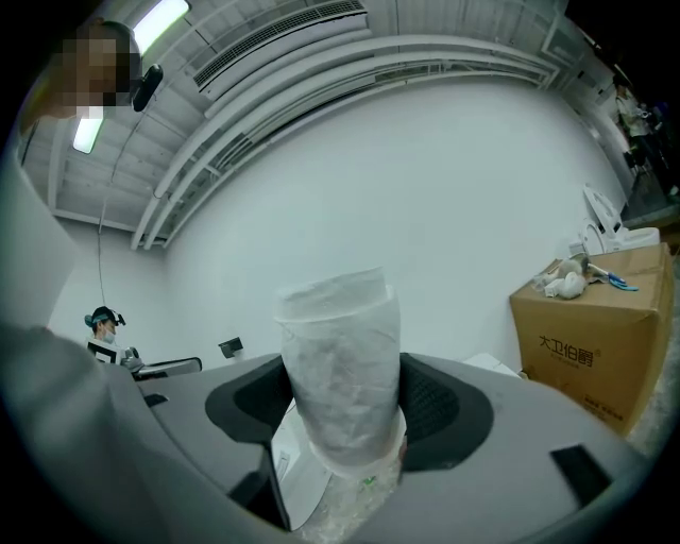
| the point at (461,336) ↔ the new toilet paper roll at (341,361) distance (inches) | 43.0 |
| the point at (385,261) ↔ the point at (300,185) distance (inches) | 32.2 |
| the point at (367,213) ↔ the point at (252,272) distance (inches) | 37.1 |
